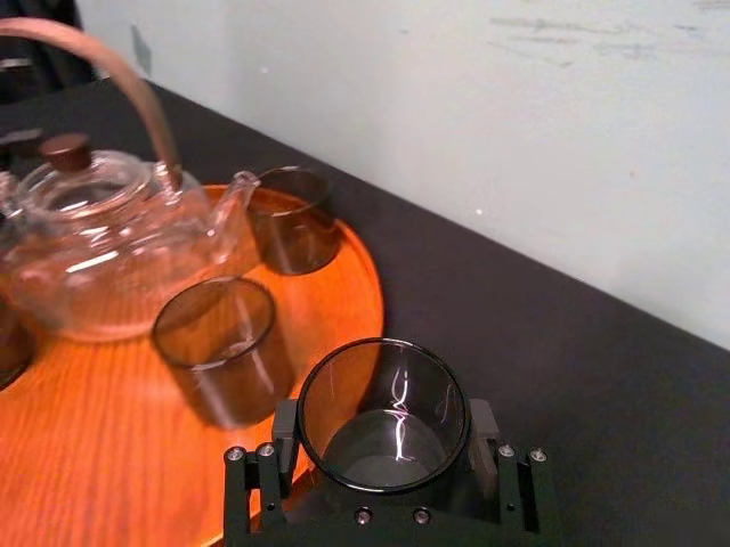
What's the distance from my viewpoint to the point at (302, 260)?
roughly 34.5 cm
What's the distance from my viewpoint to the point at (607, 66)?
roughly 27.0 cm
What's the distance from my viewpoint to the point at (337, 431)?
roughly 19.7 cm
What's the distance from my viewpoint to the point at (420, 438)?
roughly 19.4 cm
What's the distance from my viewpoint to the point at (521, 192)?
roughly 35.7 cm
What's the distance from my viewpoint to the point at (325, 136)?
roughly 49.6 cm
